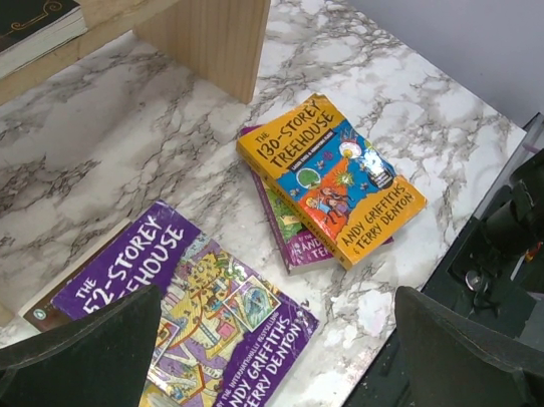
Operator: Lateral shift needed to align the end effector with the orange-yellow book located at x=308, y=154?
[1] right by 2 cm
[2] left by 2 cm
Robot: 1
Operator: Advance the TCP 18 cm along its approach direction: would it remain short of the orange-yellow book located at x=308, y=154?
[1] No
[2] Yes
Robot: 2
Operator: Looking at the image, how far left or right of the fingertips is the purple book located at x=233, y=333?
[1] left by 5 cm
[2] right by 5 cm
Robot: 1
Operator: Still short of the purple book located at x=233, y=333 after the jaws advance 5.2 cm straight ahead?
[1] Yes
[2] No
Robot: 1
